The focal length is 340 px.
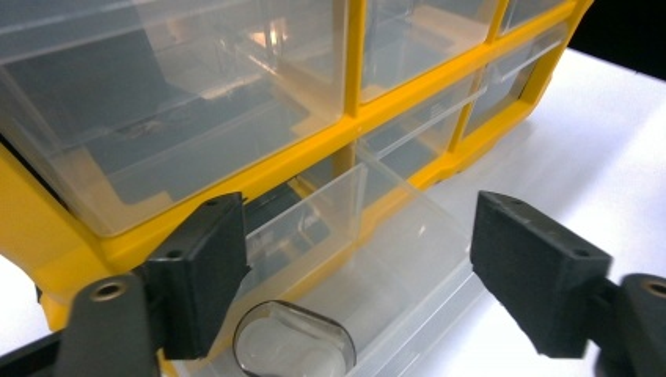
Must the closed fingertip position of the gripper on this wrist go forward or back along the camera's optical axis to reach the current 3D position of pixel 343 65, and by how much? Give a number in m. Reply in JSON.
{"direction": "forward", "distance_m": 0.034}

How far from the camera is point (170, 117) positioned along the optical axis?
11.0cm

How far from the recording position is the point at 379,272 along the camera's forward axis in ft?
0.803

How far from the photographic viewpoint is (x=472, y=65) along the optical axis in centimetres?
21.5

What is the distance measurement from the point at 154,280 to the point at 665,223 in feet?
1.213

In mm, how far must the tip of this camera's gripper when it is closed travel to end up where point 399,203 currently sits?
162

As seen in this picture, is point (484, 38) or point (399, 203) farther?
point (399, 203)

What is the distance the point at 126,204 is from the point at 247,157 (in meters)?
0.047

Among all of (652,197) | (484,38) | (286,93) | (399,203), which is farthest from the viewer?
(652,197)

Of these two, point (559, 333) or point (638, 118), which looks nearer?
point (559, 333)

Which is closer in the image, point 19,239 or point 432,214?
point 19,239

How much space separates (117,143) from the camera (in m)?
0.103

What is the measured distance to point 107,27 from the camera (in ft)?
0.237

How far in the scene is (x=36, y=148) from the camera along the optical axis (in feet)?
0.290

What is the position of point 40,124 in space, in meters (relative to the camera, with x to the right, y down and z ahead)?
(-0.075, -0.016, 0.086)

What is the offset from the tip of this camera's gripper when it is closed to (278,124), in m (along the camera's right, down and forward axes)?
(-0.033, -0.035, 0.031)

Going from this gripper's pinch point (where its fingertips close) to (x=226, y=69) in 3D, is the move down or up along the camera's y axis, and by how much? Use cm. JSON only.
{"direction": "up", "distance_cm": 4.8}

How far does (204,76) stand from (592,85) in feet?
1.555

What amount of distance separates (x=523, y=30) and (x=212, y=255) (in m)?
0.262

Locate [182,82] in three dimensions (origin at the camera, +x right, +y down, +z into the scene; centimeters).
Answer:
(-4.7, -3.3, 10.6)

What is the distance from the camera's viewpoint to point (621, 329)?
5.9cm

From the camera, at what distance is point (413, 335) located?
208 millimetres

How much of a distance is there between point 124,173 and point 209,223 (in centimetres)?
5.0

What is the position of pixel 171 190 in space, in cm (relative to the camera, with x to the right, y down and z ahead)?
(-6.0, 0.1, 12.6)

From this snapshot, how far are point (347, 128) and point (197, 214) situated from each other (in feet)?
0.325

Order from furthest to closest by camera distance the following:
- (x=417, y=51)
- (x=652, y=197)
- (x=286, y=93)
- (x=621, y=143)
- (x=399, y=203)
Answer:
(x=621, y=143) → (x=652, y=197) → (x=399, y=203) → (x=417, y=51) → (x=286, y=93)

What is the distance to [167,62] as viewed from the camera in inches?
3.92
